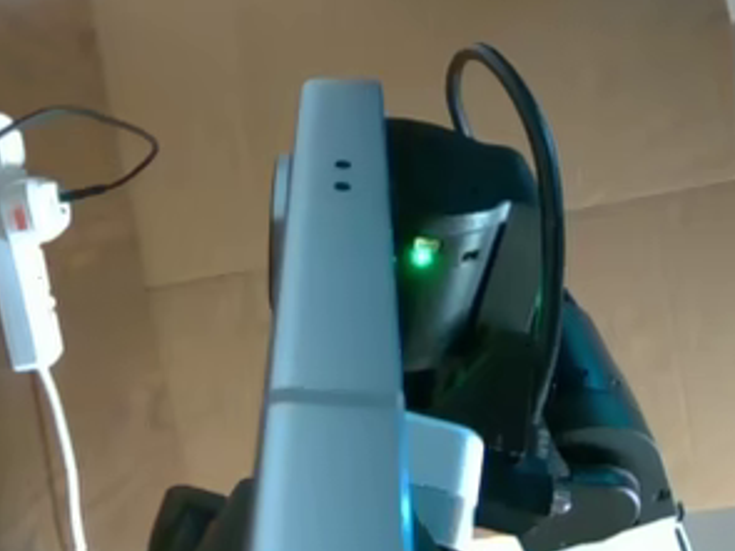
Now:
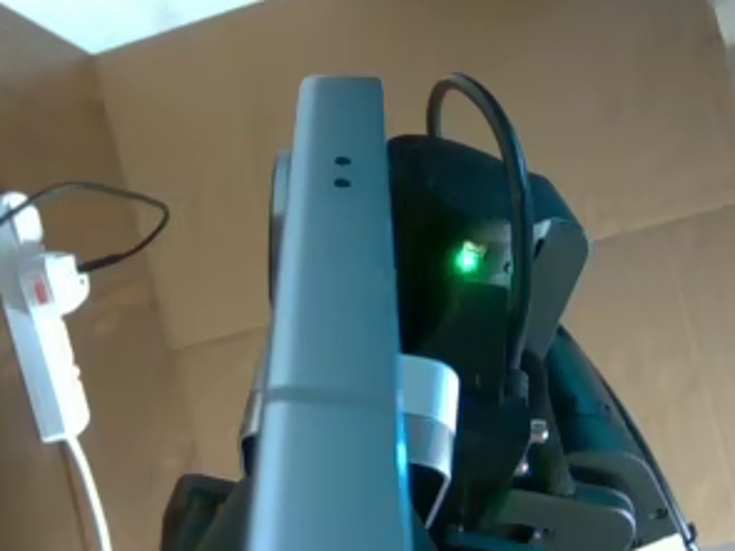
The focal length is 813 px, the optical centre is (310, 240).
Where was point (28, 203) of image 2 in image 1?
[13, 126]
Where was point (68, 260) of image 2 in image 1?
[50, 187]
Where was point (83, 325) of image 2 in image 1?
[61, 255]
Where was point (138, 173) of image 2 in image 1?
[125, 106]
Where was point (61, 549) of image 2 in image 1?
[26, 479]
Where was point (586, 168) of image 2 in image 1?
[580, 136]
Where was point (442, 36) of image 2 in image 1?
out of view
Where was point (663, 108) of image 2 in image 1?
[663, 81]
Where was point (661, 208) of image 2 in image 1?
[650, 181]
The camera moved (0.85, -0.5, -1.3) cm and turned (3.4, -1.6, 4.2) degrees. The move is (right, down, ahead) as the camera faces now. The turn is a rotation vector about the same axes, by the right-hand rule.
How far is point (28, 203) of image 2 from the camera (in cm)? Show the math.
Match in image 1: (13, 126)
Lens distortion: small
Corrected for the turn = (13, 126) rotated by (-3.4, 1.6, -4.2) degrees = (34, 197)
Shift in x = 34 − 28 = 6 px, too small to triangulate
Estimated depth ≈ 68.4 cm
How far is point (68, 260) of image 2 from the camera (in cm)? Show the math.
Match in image 1: (50, 187)
Lens distortion: small
Corrected for the turn = (50, 187) rotated by (-3.4, 1.6, -4.2) degrees = (74, 254)
Shift in x = 74 − 68 = 6 px, too small to triangulate
Estimated depth ≈ 66.5 cm
